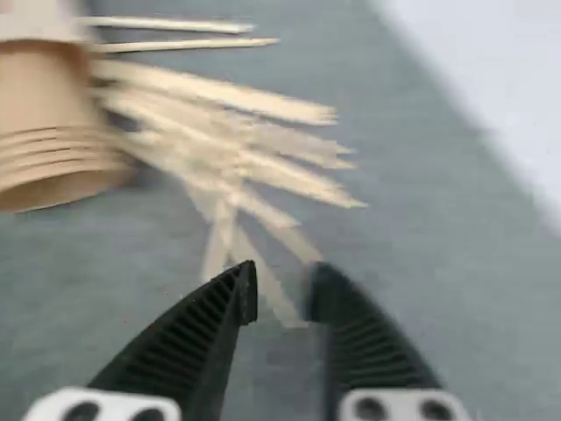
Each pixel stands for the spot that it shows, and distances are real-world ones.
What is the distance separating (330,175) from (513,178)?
0.890 feet

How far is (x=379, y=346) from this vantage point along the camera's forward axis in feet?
0.30

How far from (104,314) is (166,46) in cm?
19.9

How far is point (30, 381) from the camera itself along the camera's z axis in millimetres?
227

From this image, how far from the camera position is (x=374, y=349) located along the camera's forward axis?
0.302 ft

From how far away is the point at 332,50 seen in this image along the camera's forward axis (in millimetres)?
386

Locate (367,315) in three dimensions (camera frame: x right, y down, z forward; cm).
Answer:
(2.4, 2.9, 10.6)

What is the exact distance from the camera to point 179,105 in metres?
0.30

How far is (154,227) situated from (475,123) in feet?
1.28

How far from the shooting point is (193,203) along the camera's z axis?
0.952ft

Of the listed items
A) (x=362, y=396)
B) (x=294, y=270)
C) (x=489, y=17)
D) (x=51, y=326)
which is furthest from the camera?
(x=489, y=17)

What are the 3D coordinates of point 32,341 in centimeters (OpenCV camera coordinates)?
(-14.1, 7.8, 23.1)

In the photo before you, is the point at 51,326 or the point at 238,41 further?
the point at 238,41

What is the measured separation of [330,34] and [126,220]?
26.2cm

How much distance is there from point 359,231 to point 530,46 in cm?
26.5

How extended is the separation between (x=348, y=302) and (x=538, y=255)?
47.3 centimetres

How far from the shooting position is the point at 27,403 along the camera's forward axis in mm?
225

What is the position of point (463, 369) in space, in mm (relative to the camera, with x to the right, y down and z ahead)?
(180, 157, 385)

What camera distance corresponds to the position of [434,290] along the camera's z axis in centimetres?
38.7

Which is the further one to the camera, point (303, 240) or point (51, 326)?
point (303, 240)

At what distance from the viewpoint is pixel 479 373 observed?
1.292ft

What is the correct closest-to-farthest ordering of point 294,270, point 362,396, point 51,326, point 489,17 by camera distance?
point 362,396, point 51,326, point 294,270, point 489,17

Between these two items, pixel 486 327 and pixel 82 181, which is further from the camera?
pixel 486 327
